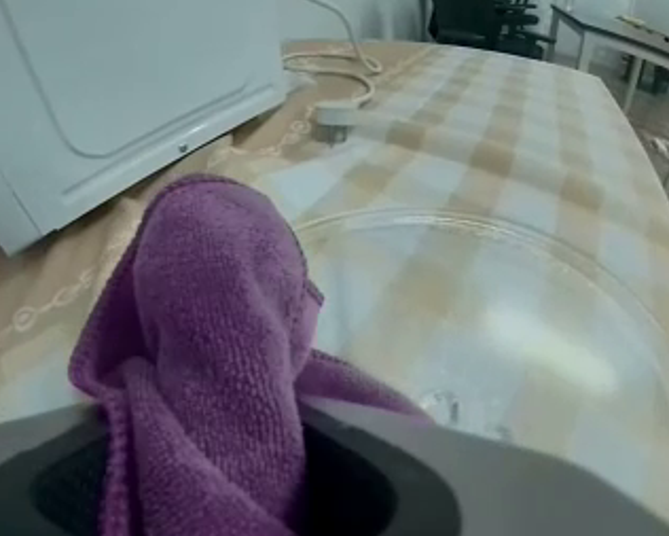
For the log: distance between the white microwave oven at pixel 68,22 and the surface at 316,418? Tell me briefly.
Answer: That's roughly 0.236 metres.
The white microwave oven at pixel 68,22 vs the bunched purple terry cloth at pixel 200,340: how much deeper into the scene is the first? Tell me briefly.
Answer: The white microwave oven at pixel 68,22 is farther by 0.043 metres.
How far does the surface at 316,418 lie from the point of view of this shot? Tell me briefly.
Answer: Approximately 0.078 metres.
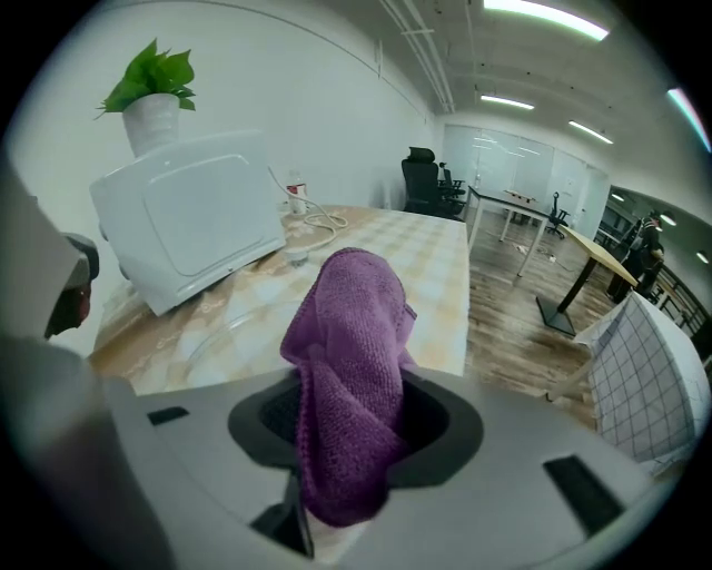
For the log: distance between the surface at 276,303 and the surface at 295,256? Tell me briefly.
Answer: That's roughly 0.100 metres.
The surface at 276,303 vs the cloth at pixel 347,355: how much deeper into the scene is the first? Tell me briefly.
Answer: The surface at 276,303 is farther by 0.166 metres.
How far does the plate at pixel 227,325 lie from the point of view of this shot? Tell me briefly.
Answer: Approximately 0.194 metres.
